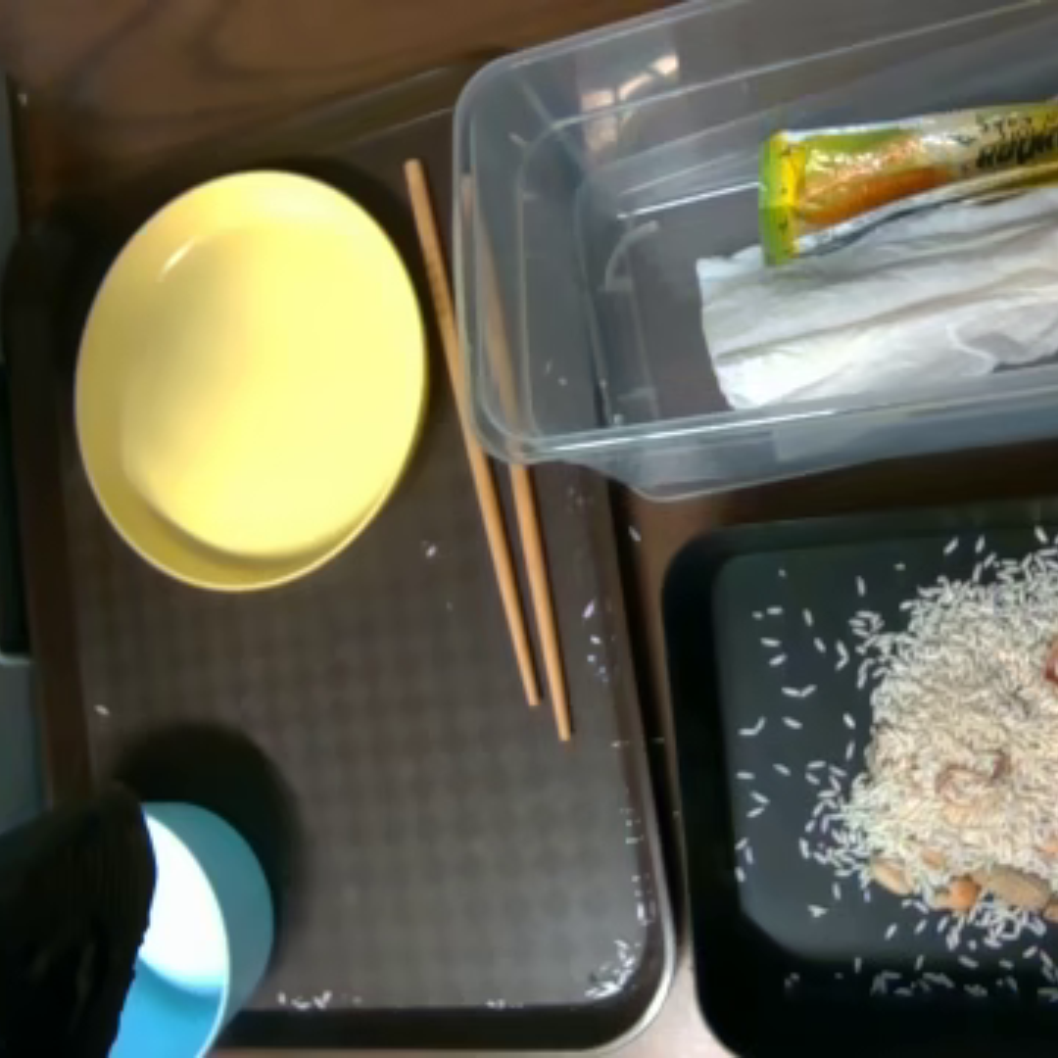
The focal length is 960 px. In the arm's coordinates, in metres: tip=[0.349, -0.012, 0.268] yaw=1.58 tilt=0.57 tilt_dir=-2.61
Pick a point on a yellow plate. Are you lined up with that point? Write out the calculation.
Yellow plate: pixel (254, 357)
Where the gripper would land: (835, 661)
Offset right in the picture ≈ -0.261 m
Offset up in the picture ≈ 0.130 m
Picture right, in the arm's axes = (cos(yaw), sin(yaw)) = (cos(1.58), sin(1.58)) = (-0.009, 1.000)
Picture up, in the arm's axes = (-sin(yaw), cos(yaw)) = (-1.000, -0.009)
Move = offset right · picture right + offset up · picture up = -0.261 · (-0.009, 1.000) + 0.130 · (-1.000, -0.009) = (-0.128, -0.262) m
Target = tip + move = (0.349, -0.012) + (-0.128, -0.262) = (0.221, -0.274) m
Distance to move = √((-0.128)² + (-0.262)²) = 0.292 m
Lined up (within 0.02 m)? 0.292 ≥ 0.02, so no
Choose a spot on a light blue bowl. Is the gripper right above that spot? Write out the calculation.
Light blue bowl: pixel (227, 944)
Where the gripper would land: (835, 661)
Offset right in the picture ≈ -0.229 m
Offset up in the picture ≈ -0.116 m
Picture right, in the arm's axes = (cos(yaw), sin(yaw)) = (cos(1.58), sin(1.58)) = (-0.009, 1.000)
Picture up, in the arm's axes = (-sin(yaw), cos(yaw)) = (-1.000, -0.009)
Move = offset right · picture right + offset up · picture up = -0.229 · (-0.009, 1.000) + (-0.116) · (-1.000, -0.009) = (0.118, -0.228) m
Target = tip + move = (0.349, -0.012) + (0.118, -0.228) = (0.467, -0.240) m
Distance to move = √(0.118² + (-0.228)²) = 0.257 m
Lined up (within 0.02 m)? 0.257 ≥ 0.02, so no
